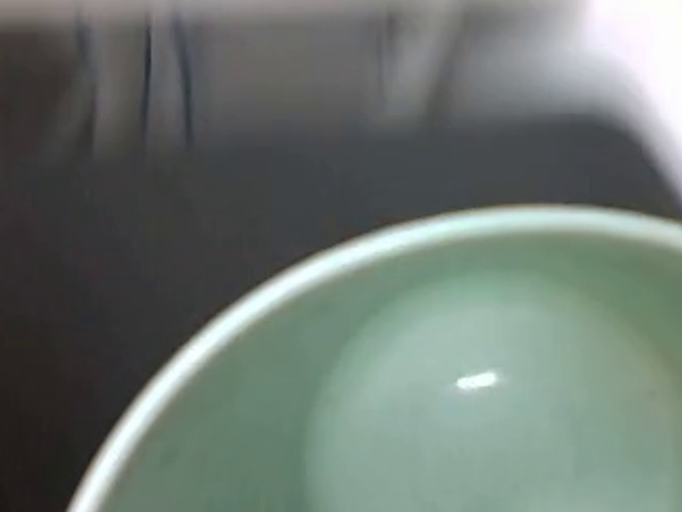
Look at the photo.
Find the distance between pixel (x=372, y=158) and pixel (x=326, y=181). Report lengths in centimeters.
3.3
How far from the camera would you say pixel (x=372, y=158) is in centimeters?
64.6
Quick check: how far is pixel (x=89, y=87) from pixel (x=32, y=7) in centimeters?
6.3
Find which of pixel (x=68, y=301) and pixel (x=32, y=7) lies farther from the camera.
pixel (x=32, y=7)
